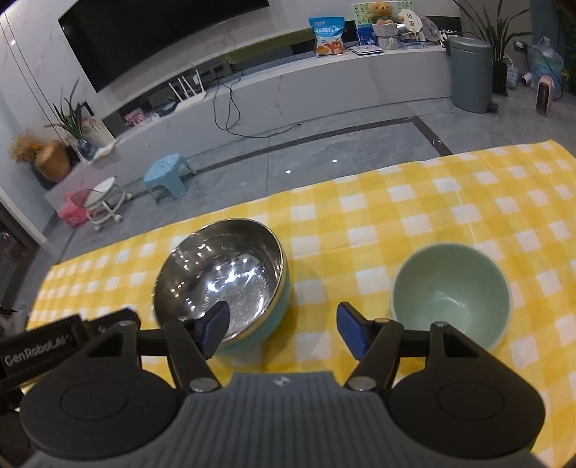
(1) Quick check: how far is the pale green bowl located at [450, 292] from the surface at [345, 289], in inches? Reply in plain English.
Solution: In the real scene, the pale green bowl located at [450, 292] and the surface at [345, 289] are separated by 3.9 in, point to point.
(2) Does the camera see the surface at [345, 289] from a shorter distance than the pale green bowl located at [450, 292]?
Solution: No
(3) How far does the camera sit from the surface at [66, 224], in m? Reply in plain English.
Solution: Relative to the camera, the surface at [66, 224] sits at a depth of 1.715 m.
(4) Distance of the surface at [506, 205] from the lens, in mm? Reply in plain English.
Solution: The surface at [506, 205] appears at a camera distance of 239 mm.
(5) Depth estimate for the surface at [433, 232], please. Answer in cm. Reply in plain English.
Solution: The camera is separated from the surface at [433, 232] by 25.5 cm.
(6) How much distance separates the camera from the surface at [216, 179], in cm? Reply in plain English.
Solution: Looking through the camera, the surface at [216, 179] is about 125.0 cm away.
